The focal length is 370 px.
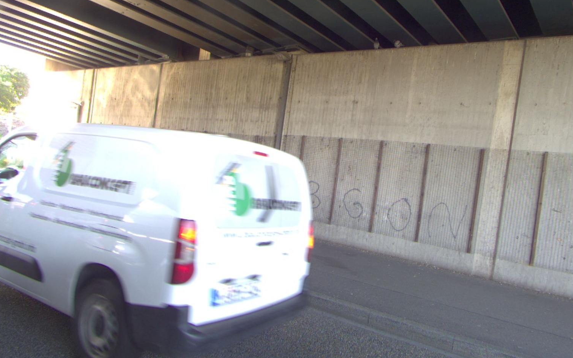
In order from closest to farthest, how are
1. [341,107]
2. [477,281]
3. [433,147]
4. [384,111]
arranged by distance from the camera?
1. [477,281]
2. [433,147]
3. [384,111]
4. [341,107]

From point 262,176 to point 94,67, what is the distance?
58.2ft

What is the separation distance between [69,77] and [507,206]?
57.1 feet

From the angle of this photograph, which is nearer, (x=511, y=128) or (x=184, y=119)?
(x=511, y=128)

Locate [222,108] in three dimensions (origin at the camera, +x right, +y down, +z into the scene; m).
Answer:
(-1.86, -2.00, 11.33)

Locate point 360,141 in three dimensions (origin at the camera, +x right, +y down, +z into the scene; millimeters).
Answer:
(1726, -832, 8588)

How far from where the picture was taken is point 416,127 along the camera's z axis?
25.8 feet

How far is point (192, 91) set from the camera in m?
12.2

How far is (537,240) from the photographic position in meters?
6.35

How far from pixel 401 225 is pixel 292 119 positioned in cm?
387

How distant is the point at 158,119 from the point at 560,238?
11.9 m

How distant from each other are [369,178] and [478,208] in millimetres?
2398

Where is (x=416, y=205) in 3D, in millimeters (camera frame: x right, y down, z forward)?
(2769, 536, 7726)

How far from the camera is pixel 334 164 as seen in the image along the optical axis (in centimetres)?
899

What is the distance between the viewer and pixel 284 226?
3.13 meters

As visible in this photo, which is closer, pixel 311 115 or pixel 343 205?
pixel 343 205

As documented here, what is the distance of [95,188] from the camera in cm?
305

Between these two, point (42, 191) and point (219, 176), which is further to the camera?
point (42, 191)

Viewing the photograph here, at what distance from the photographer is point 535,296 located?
5.97m

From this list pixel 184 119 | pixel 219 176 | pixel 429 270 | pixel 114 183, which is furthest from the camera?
pixel 184 119

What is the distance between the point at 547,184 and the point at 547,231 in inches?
32.1

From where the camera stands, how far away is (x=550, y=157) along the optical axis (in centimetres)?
637

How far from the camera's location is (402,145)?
8004mm
